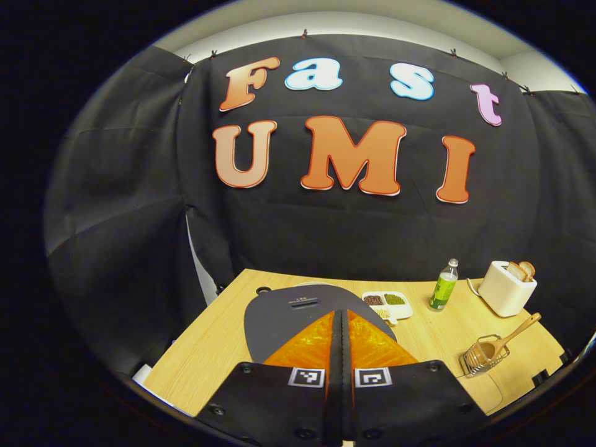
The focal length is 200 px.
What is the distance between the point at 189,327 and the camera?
0.453 metres

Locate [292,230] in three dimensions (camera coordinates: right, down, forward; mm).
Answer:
(-24, 29, 792)

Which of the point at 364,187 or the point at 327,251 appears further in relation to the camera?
the point at 327,251

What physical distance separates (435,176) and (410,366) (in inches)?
29.36

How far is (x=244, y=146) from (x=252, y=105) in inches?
7.94

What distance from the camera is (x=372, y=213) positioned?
688mm

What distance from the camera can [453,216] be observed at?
60.5cm

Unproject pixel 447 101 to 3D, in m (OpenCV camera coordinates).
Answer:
(0.540, -0.560, 0.464)

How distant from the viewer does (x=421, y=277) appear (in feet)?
2.343

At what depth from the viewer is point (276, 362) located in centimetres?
8.4

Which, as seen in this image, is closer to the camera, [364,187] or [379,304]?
[379,304]

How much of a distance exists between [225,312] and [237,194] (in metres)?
0.532

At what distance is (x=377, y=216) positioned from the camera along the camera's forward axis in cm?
68.6

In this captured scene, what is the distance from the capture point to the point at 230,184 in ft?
2.684

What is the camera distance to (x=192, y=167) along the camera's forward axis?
0.844 metres

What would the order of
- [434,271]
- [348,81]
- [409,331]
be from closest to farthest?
1. [409,331]
2. [348,81]
3. [434,271]

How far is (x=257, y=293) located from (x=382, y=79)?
1.024 m

